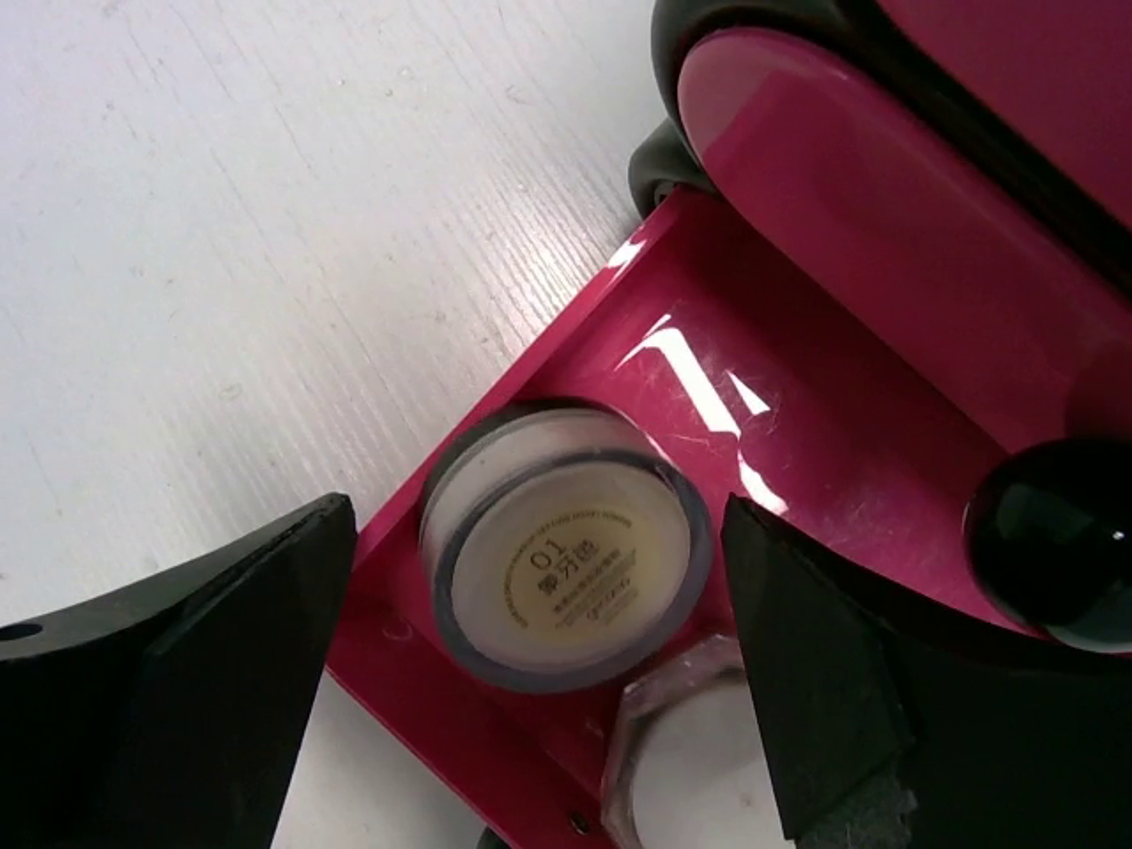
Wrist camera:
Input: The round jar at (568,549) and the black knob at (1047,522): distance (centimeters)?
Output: About 8.1 cm.
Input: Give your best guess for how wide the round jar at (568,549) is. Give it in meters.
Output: 0.059 m wide.
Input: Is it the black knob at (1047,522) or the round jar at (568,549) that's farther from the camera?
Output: The round jar is farther.
